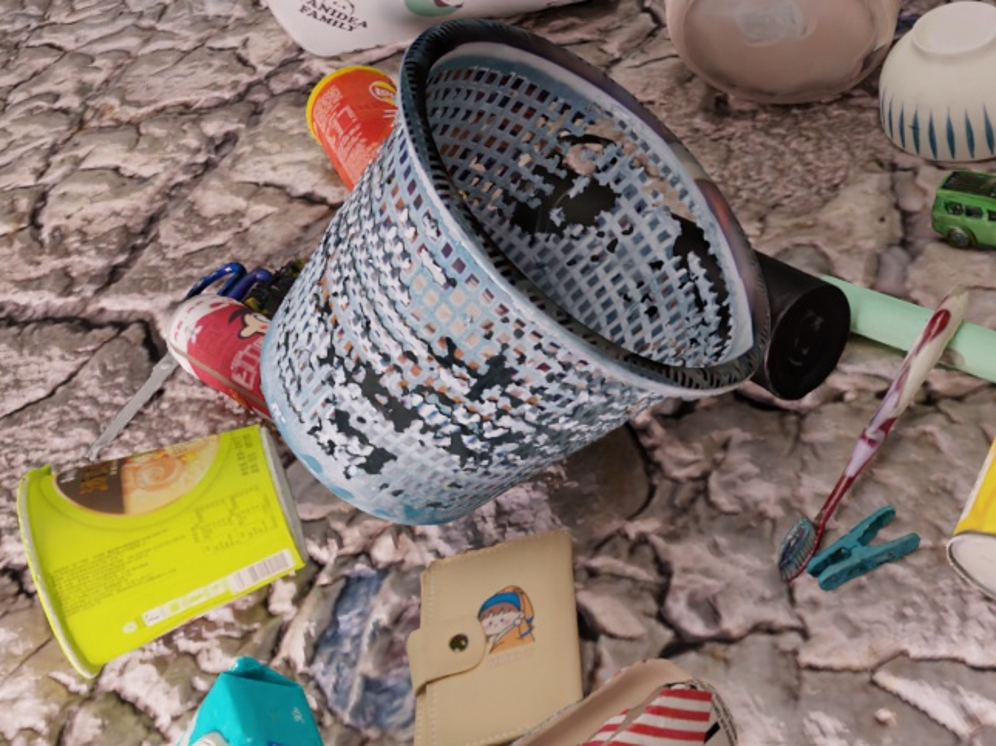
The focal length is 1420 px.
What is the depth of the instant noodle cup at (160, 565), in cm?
74.8
